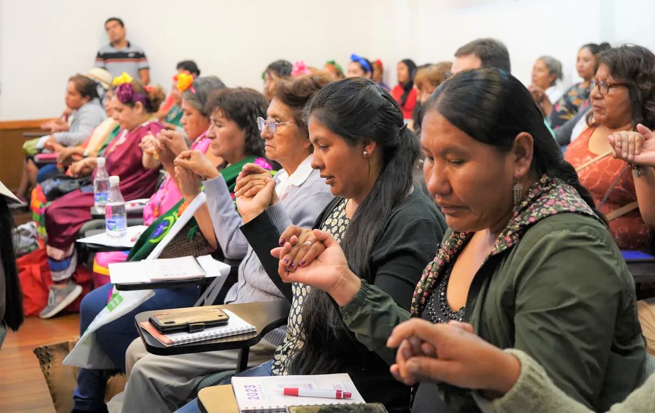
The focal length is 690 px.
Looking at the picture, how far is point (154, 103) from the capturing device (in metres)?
4.68

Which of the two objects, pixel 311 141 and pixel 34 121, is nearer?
pixel 311 141

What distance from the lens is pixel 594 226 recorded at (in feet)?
3.43

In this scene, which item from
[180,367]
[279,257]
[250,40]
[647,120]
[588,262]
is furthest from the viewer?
[250,40]

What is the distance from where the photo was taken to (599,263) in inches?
39.2

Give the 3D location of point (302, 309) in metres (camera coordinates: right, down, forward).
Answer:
(-0.06, 0.26, 1.72)

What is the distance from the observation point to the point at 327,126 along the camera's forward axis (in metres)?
1.72

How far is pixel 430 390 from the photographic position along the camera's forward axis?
50.6 inches

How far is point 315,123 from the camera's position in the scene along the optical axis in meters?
1.75

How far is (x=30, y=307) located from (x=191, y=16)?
246 inches

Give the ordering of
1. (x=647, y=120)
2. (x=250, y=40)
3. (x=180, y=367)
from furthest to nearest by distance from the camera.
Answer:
1. (x=250, y=40)
2. (x=647, y=120)
3. (x=180, y=367)

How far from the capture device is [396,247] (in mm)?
1557

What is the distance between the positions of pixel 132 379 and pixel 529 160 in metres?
1.44

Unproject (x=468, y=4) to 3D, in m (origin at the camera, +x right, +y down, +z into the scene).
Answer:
(1.52, -2.18, 7.45)

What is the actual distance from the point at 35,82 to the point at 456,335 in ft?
29.6

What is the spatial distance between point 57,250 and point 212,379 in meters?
2.44

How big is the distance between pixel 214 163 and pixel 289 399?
6.56 ft

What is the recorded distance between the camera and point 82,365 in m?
2.52

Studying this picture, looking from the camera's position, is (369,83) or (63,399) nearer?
(369,83)

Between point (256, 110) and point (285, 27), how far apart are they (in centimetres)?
735

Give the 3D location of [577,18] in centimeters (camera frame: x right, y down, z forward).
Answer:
(214, -161, 593)

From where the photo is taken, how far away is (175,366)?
2.09 metres

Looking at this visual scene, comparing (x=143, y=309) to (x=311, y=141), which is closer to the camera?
(x=311, y=141)
